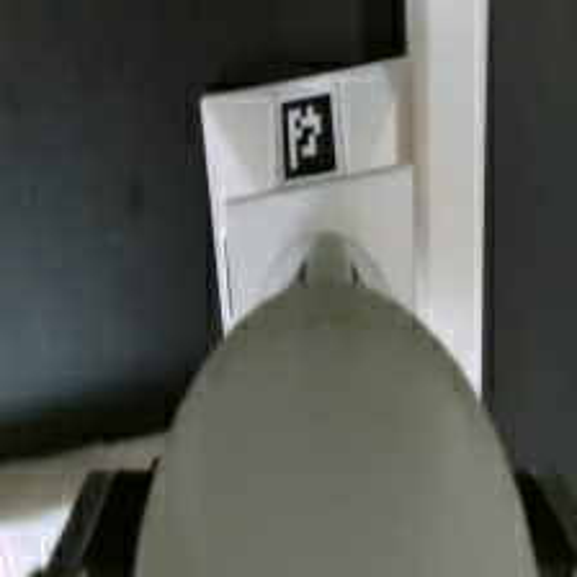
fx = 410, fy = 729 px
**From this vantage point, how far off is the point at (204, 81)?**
~17.2cm.

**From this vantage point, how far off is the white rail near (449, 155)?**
~14.7cm.

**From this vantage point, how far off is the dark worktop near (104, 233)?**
~18.3cm.

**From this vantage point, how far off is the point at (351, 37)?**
~16.9cm.

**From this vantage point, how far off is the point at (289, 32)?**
~16.9cm.

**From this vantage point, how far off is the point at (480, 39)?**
~13.9cm.

